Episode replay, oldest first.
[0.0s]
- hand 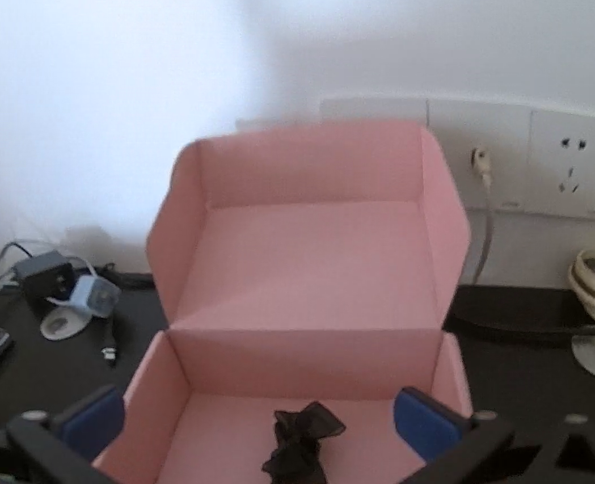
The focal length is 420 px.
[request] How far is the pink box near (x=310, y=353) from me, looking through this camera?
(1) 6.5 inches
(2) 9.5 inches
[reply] (2)
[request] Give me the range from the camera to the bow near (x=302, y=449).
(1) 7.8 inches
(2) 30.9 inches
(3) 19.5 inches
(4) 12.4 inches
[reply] (1)
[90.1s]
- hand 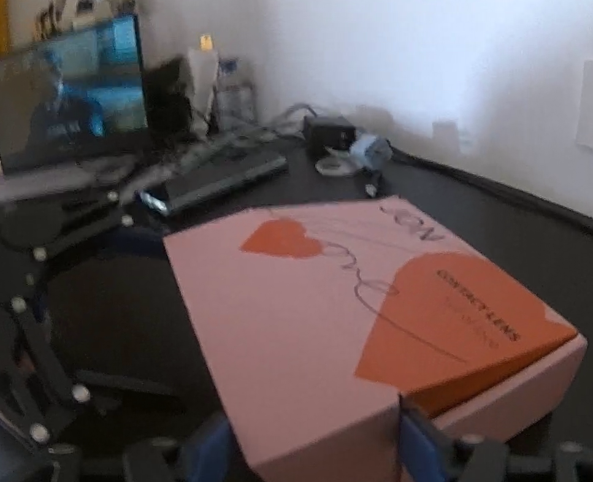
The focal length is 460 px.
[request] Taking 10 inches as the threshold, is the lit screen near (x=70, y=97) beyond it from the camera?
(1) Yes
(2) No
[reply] (1)
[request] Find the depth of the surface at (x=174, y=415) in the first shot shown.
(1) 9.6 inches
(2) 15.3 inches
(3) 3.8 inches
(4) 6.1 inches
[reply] (1)
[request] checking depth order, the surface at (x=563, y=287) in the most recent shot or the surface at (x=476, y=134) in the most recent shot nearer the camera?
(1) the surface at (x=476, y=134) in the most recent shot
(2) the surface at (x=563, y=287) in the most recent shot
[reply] (2)
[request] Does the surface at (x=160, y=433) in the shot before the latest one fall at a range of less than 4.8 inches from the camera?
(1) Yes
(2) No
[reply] (2)
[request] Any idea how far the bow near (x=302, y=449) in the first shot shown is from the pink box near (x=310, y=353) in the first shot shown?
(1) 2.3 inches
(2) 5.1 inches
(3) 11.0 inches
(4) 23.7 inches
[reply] (1)
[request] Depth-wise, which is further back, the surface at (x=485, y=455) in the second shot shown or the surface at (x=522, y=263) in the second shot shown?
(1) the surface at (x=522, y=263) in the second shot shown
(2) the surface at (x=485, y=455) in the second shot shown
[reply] (1)
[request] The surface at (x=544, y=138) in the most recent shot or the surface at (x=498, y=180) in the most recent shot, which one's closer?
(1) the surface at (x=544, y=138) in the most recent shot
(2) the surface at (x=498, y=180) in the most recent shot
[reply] (1)
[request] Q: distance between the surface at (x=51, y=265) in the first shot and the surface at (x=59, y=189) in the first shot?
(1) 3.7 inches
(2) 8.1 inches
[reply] (1)
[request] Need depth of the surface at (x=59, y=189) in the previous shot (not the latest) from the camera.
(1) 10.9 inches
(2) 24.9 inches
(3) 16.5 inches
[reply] (3)
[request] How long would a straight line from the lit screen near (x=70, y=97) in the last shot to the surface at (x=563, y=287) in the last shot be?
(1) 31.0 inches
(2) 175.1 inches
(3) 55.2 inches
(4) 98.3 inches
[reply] (1)
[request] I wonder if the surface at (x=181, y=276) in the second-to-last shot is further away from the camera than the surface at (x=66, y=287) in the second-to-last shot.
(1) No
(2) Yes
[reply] (1)
